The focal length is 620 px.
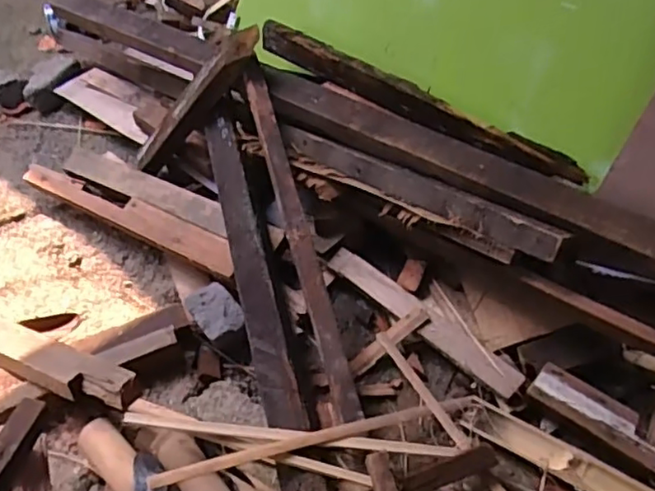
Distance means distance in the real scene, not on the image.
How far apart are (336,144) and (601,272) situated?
1.540 feet

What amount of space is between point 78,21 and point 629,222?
1184mm

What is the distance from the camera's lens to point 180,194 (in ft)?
3.88

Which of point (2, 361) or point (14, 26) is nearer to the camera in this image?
point (2, 361)

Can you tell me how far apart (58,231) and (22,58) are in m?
0.81

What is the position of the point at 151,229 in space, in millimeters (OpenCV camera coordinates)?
(-323, -29, 1130)

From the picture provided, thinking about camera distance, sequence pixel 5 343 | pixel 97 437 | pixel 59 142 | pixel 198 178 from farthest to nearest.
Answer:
1. pixel 59 142
2. pixel 198 178
3. pixel 5 343
4. pixel 97 437

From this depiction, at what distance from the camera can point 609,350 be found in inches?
37.87

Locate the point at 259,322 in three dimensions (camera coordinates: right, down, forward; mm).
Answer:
(-103, 116, 934)

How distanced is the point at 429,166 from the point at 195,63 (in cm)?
52.0

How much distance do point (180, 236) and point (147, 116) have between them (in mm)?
391

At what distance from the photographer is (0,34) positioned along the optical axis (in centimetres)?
190.8

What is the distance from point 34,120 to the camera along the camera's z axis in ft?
5.11

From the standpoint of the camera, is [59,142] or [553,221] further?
[59,142]

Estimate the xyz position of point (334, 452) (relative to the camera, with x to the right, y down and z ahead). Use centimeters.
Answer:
(0.9, 29.0, 87.3)

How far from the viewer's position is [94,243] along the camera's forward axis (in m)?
1.24

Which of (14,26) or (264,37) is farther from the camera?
(14,26)

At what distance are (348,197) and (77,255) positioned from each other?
0.56 metres

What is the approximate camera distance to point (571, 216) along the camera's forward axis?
2.953 feet

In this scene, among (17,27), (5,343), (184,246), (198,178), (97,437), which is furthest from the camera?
(17,27)

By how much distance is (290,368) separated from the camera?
2.859 ft

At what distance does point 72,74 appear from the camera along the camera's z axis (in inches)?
62.25

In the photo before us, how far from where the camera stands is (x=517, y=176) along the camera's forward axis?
946mm
